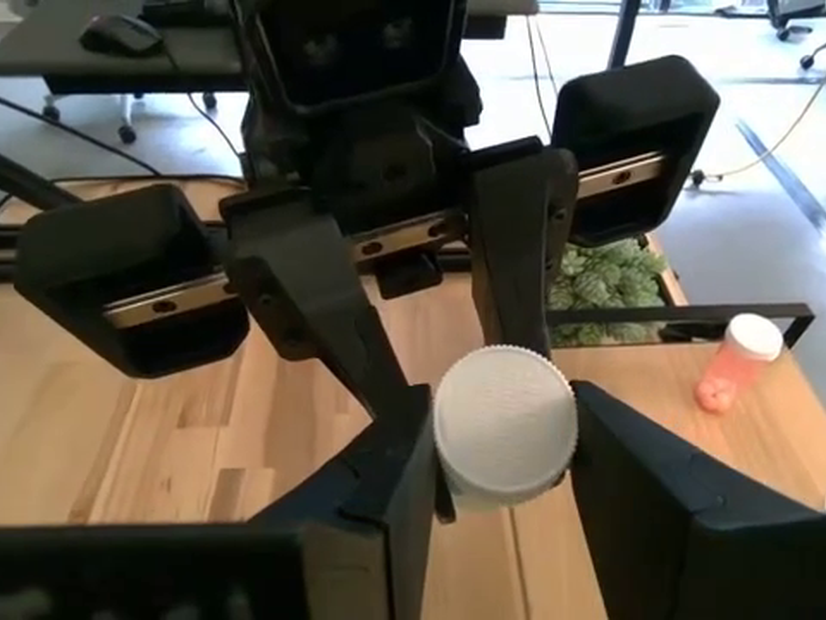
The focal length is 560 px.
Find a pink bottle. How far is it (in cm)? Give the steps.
Position in the image: (752, 345)
Endpoints: (716, 354), (757, 376)
Apparent span = √((757 - 716)² + (376 - 354)²) = 47 px
Real span ≈ 2.4 cm
Distance from the camera = focal length × real span / apparent span = 560 × 2.4 / 47 = 28.6 cm
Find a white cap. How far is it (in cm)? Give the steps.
Position in the image: (503, 403)
Endpoints: (505, 347), (505, 505)
Apparent span = 505 - 347 = 158 px
Real span ≈ 2.7 cm
Distance from the camera = focal length × real span / apparent span = 560 × 2.7 / 158 = 9.6 cm
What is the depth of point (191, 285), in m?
0.16
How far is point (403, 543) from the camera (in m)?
0.07
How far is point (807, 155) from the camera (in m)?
2.45
